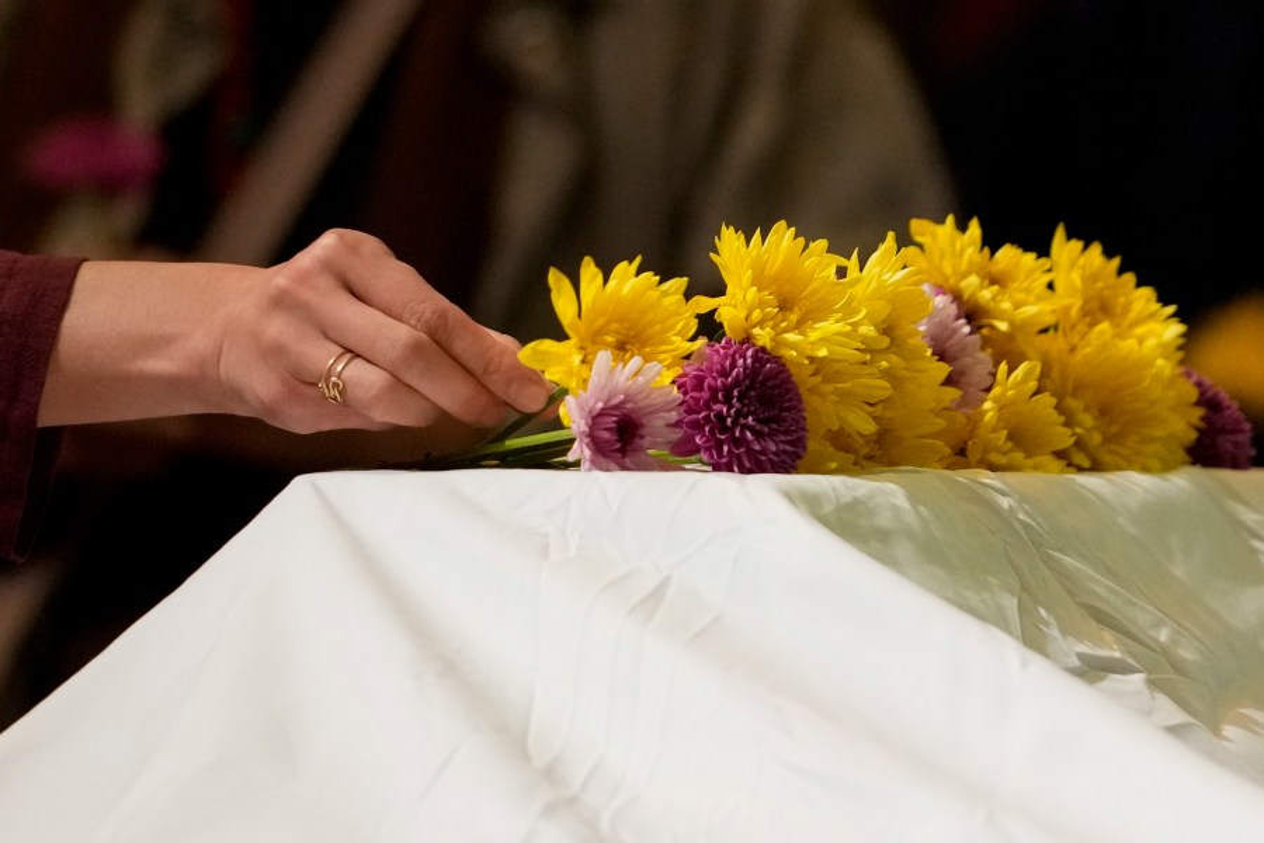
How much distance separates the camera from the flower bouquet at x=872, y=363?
~76.3 cm.
